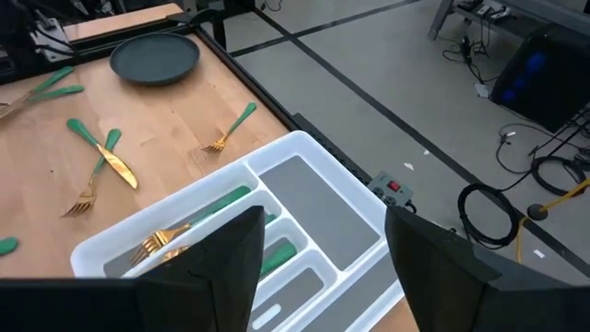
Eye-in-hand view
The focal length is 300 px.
Depth of the spot at (277, 195) from the viewer, in feet? Number only.
1.6
Pick the farther one: the spot at (70, 34) or the spot at (375, 60).
spot at (375, 60)
How far does the camera sit from the spot at (374, 151), in feet? Number only.
5.7
Find the real distance, not the image one, between the spot at (462, 18) and the spot at (277, 195). (Unit: feet) Number only.
10.7
